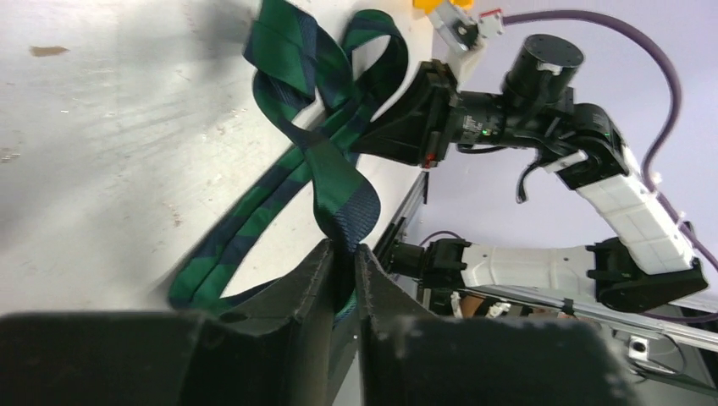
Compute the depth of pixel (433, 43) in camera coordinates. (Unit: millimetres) The depth is 744 mm.
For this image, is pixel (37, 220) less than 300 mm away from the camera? yes
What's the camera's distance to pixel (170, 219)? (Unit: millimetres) 207 mm from the camera.
